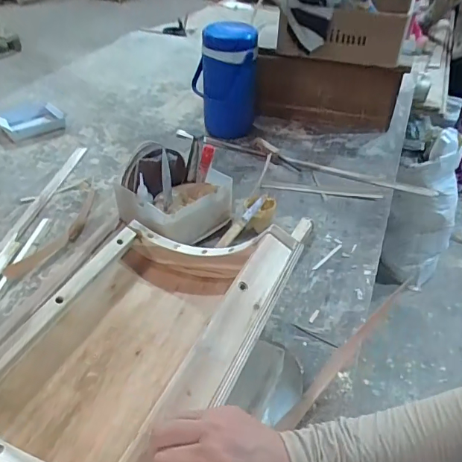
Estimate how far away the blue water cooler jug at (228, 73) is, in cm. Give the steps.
Opposite edges: (228, 21), (221, 139)
Real size ≈ 26.8 cm
Size in the image = √((228 − 221)² + (139 − 21)²) = 118 px
Focal length ≈ 440 px
Distance = focal length × real size / size in the image = 440 × 26.8 / 118 = 99.9 cm
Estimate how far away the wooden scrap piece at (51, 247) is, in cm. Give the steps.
Opposite edges: (4, 276), (95, 191)
Real size ≈ 22.0 cm
Size in the image = √((95 − 4)² + (276 − 191)²) = 125 px
Distance = focal length × real size / size in the image = 440 × 22.0 / 125 = 77.4 cm
